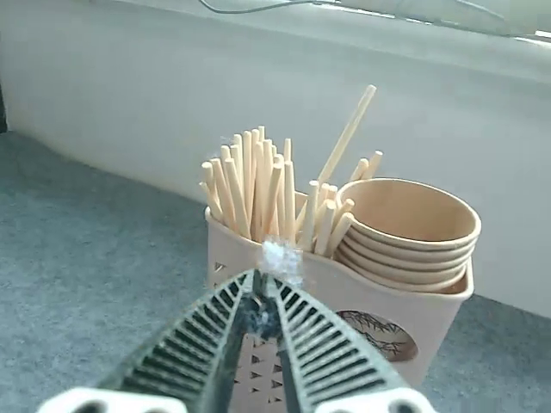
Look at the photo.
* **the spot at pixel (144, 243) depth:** 18 inches
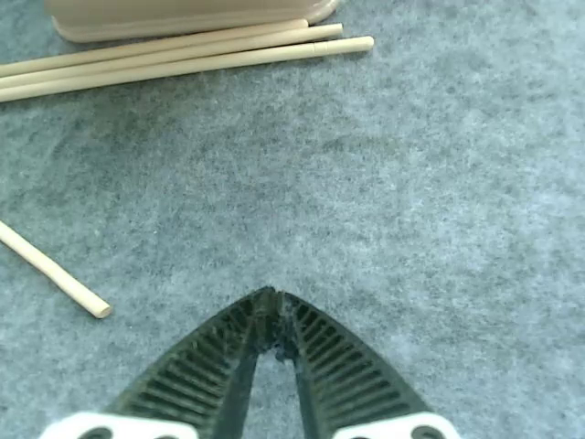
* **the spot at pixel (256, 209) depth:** 6 inches
